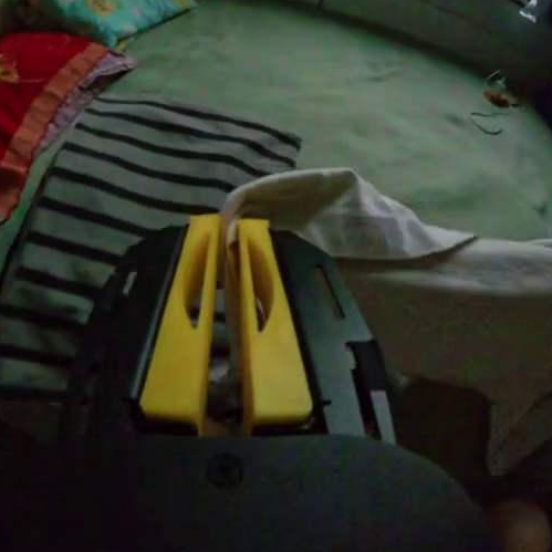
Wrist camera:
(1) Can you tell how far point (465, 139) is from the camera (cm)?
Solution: 74.8 centimetres
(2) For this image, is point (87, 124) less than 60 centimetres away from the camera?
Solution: yes
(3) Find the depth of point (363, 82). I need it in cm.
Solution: 77.0 centimetres
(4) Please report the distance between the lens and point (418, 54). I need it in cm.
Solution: 105.1 centimetres
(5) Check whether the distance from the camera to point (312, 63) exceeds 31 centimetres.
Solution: yes
